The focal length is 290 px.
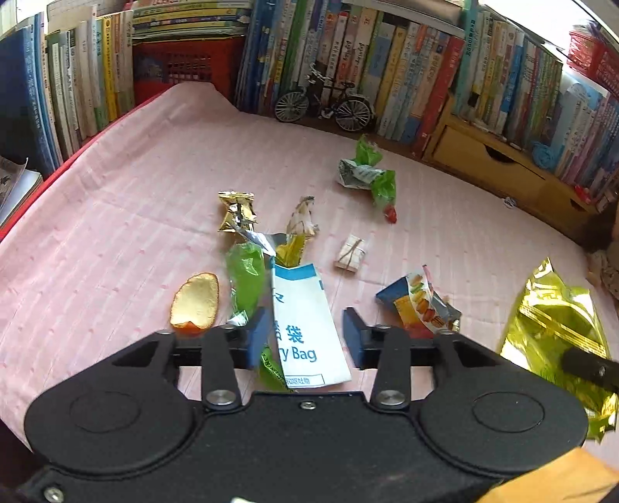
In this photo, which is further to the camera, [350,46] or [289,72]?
[289,72]

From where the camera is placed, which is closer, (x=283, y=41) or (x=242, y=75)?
(x=283, y=41)

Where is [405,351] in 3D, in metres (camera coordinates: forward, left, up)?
(0.082, -0.030, -0.033)

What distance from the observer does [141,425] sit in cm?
4.4

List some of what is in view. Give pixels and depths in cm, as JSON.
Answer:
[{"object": "model bicycle", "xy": [324, 104], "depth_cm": 47.3}, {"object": "small red scrap", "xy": [391, 214], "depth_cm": 35.4}, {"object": "gold foil wrapper", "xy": [235, 212], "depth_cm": 28.7}, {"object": "pink striped cloth", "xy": [115, 216], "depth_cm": 28.7}, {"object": "small paper-wrapped packet", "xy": [351, 254], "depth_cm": 29.3}, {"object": "green plastic wrapper", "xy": [245, 271], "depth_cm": 22.3}]

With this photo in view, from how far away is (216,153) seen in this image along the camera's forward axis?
38.5 centimetres

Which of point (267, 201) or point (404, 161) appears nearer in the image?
point (267, 201)

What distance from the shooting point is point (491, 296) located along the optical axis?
0.998ft

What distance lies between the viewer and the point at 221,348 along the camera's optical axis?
0.273ft

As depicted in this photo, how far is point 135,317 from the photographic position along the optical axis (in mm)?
223

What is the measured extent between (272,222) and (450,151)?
0.35 meters

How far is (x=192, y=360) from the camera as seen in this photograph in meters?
0.09

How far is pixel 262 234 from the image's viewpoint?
281 millimetres

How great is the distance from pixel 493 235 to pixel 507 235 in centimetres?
3.8

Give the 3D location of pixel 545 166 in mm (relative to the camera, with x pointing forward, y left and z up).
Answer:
(392, -445, 145)

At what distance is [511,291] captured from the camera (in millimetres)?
315

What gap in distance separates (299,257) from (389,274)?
0.322 ft

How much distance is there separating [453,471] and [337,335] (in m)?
0.21
